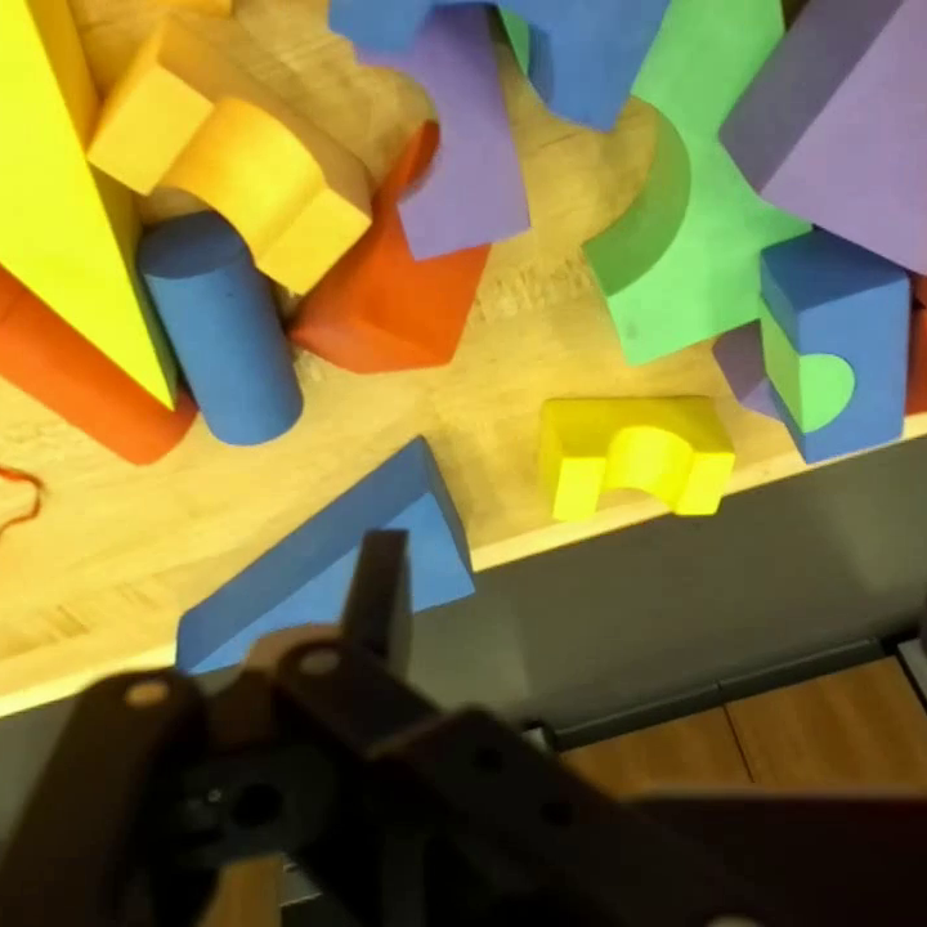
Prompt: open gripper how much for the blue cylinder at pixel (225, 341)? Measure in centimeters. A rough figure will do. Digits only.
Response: 4

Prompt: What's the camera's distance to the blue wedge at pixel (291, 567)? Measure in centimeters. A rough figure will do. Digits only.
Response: 42

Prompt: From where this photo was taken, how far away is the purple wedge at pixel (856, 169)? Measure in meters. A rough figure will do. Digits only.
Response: 0.27

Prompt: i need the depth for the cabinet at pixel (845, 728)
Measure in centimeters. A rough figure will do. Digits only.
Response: 223

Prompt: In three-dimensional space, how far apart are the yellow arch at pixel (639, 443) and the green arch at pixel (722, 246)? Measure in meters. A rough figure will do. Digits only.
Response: 0.11

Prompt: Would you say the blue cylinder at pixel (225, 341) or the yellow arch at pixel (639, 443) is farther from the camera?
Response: yellow arch

